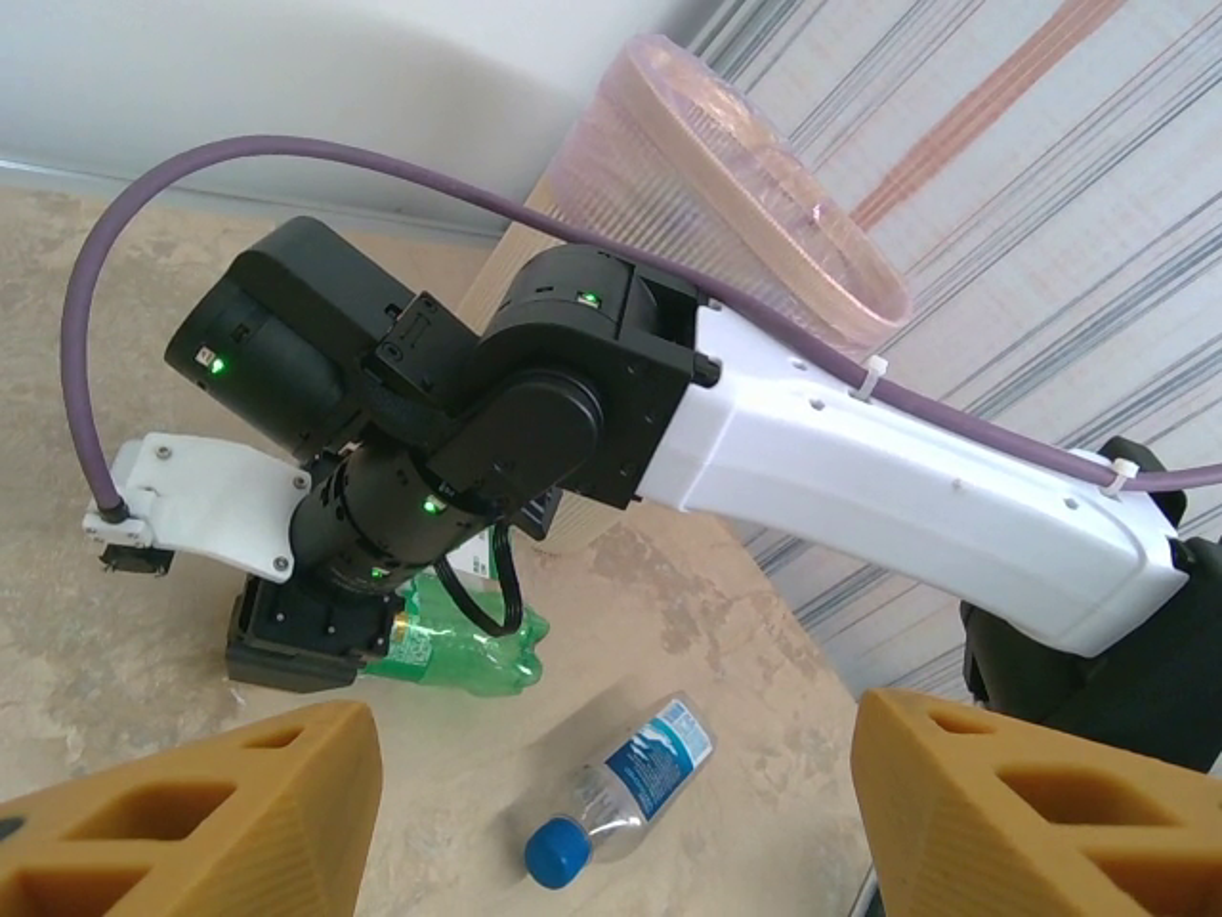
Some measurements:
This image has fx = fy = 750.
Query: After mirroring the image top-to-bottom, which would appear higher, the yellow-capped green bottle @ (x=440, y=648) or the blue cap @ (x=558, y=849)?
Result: the blue cap
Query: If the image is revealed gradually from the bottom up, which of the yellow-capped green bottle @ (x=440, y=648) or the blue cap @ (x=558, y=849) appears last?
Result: the yellow-capped green bottle
